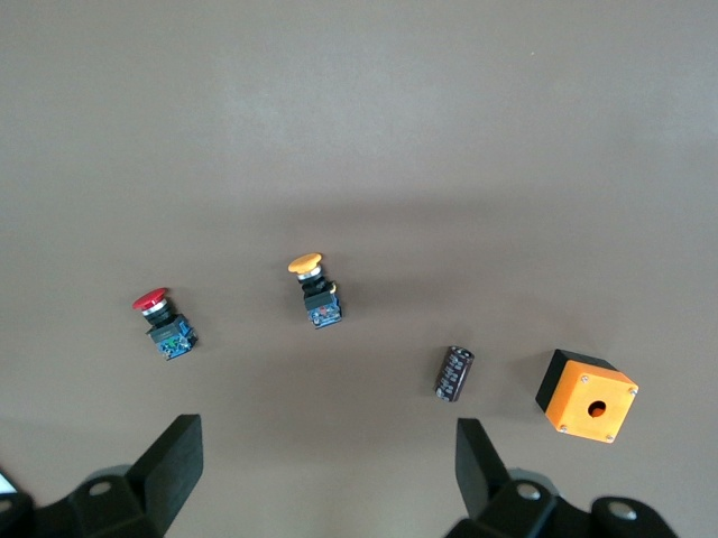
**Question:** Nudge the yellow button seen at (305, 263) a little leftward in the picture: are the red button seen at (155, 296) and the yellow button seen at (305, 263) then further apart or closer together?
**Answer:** closer together

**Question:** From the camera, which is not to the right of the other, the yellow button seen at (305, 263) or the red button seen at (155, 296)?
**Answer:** the red button

